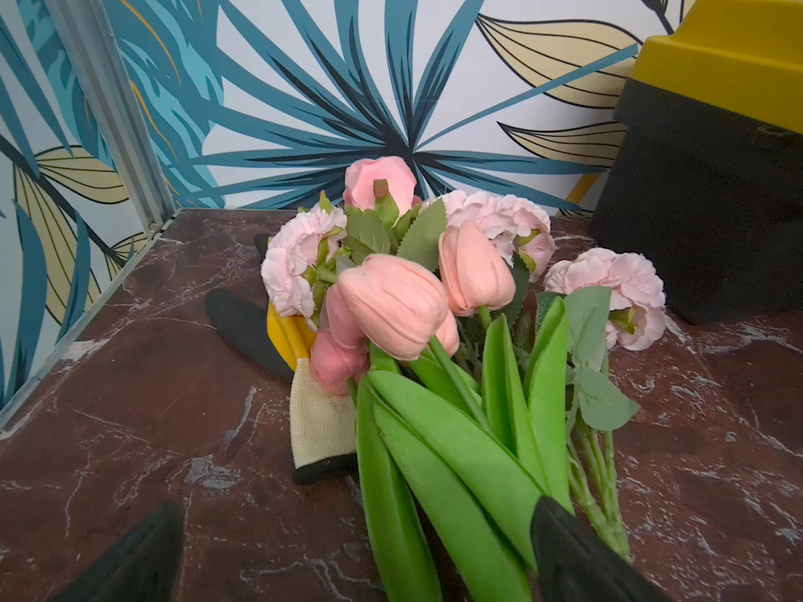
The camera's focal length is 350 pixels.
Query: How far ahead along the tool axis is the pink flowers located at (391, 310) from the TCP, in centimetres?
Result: Around 6.1 centimetres to go.
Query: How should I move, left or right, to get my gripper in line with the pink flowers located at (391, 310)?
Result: For the pink flowers located at (391, 310), it's right.
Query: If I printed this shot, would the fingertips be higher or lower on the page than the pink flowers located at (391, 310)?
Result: In the shot, the fingertips appear lower than the pink flowers located at (391, 310).
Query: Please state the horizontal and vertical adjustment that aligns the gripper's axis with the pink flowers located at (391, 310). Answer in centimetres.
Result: You'd move 1.4 centimetres right and 2.7 centimetres up.
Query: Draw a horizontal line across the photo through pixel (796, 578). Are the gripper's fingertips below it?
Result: No.
